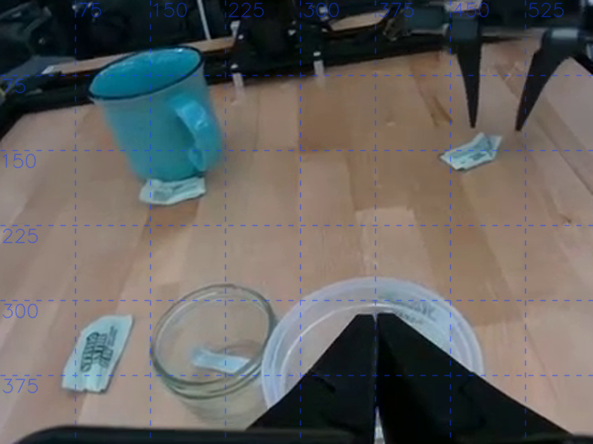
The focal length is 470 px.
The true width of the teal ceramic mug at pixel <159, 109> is 0.091 m.
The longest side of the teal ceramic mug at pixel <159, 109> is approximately 0.130 m.
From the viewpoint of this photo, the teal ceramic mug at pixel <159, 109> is 0.402 m away.
